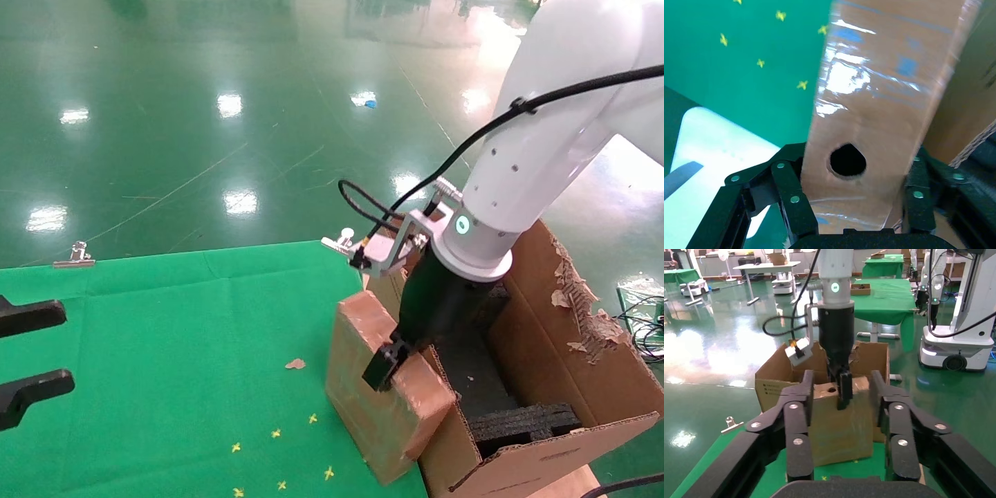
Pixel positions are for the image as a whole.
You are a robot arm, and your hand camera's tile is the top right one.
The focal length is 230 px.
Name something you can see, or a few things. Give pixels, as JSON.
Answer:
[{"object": "cardboard box", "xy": [880, 93]}]

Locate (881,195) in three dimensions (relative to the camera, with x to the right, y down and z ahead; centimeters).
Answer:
(2.6, 3.6, 11.2)

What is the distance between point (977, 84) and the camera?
16.3cm

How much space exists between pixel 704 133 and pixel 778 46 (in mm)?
237

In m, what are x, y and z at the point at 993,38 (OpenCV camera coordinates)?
(0.132, -0.069, 0.175)

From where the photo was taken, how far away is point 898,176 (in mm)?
107

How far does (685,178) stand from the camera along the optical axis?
427mm

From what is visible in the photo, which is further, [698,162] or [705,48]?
[698,162]

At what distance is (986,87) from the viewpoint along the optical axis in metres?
0.153

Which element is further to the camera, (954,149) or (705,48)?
(705,48)

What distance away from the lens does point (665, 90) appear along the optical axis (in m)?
0.424

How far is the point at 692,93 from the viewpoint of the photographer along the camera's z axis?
0.410 m

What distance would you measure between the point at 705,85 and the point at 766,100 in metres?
0.109

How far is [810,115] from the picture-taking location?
0.381 m

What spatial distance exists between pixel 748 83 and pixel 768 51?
67 mm

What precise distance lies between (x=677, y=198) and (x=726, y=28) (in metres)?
0.285

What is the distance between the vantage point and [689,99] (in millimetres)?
424

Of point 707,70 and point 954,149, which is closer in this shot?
point 954,149
